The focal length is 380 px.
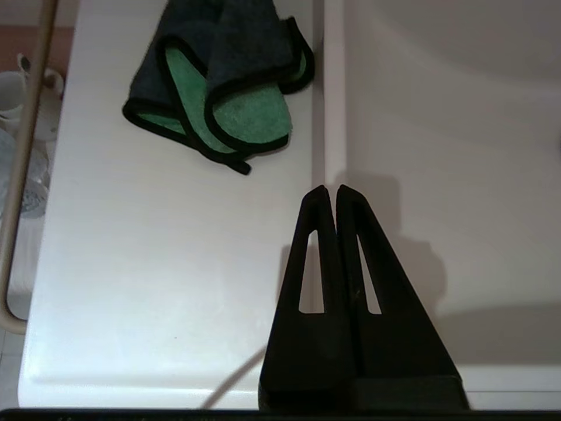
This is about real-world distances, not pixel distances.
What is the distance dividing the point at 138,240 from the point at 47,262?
71 mm

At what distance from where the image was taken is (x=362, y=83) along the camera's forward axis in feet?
1.150

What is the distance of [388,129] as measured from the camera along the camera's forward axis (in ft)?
1.194

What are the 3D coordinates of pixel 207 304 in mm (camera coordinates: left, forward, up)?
(57, 297, -73)

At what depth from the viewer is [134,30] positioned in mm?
351

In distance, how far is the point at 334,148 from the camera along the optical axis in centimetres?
26.6

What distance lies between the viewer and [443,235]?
35.1cm

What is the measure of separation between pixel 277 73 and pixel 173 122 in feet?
0.316

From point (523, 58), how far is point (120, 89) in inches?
15.78

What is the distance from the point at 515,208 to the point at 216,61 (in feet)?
1.020

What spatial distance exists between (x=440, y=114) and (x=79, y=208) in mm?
351

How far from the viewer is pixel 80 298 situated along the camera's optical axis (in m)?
0.298

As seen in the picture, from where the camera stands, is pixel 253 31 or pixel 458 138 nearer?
pixel 253 31

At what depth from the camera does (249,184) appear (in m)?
0.319

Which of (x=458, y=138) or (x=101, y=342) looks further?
(x=458, y=138)

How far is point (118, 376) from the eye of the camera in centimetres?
28.4

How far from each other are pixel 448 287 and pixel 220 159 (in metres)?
0.233

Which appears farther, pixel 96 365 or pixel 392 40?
pixel 392 40

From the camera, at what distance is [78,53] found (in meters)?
0.344

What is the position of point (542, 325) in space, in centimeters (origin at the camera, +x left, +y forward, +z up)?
(-23.7, 32.6, -10.4)

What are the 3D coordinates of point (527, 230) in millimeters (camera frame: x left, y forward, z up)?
(-242, 356, -20)
